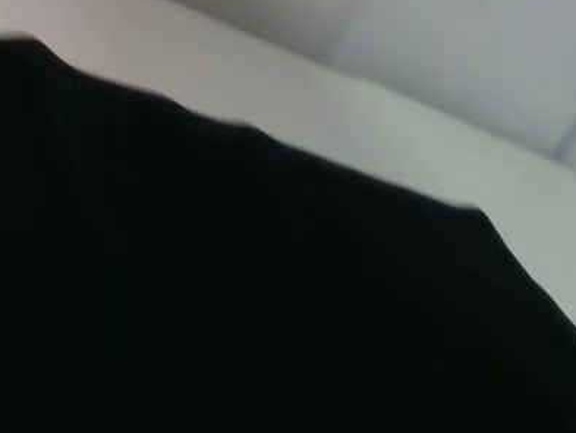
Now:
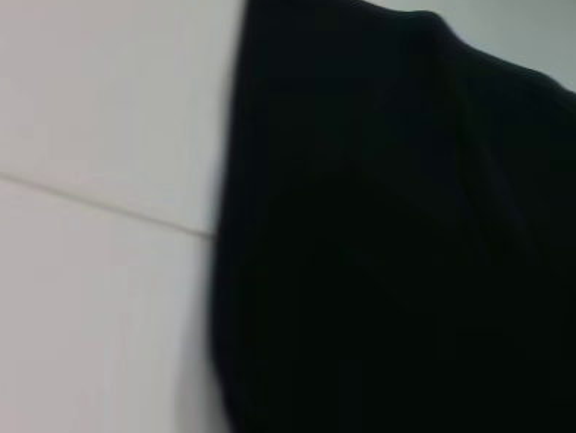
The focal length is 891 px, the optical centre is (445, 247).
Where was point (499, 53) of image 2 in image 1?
[115, 75]
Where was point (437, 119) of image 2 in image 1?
[32, 145]
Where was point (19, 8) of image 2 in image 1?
out of view
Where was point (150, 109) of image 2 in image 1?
out of view
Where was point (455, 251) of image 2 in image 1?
[44, 279]
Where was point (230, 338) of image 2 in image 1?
out of view
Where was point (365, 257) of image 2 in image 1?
out of view
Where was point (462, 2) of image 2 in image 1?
[75, 24]
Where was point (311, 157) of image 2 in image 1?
out of view
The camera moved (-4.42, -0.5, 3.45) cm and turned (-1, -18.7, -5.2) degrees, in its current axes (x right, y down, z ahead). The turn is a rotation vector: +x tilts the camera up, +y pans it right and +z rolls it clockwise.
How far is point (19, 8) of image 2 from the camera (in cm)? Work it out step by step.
In image 1: out of view, so can't triangulate
Depth ≈ 38.1 cm
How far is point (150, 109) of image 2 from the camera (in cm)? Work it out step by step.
In image 1: out of view, so can't triangulate
Depth ≈ 37.0 cm
